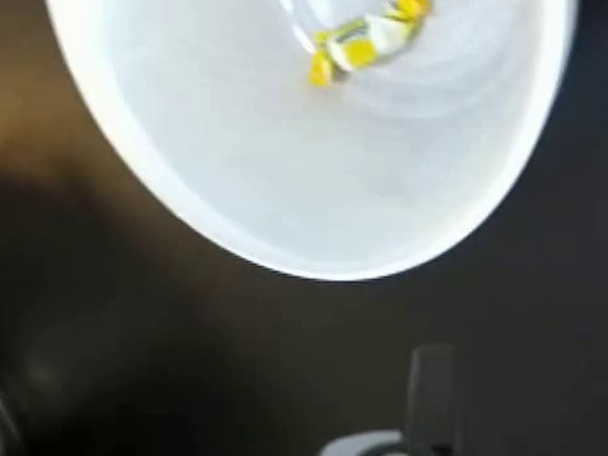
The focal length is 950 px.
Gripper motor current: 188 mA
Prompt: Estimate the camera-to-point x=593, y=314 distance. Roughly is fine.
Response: 322 mm

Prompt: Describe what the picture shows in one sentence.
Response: A wrist camera looks down at a pale bowl holding a small wrapped candy, with a dark surface around it and part of the gripper at the bottom edge.

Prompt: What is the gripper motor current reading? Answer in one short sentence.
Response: The gripper motor current is 188 mA.

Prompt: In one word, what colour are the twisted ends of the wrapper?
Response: Yellow

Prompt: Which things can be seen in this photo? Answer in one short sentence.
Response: A bowl, a wrapped candy and part of a gripper are in view.

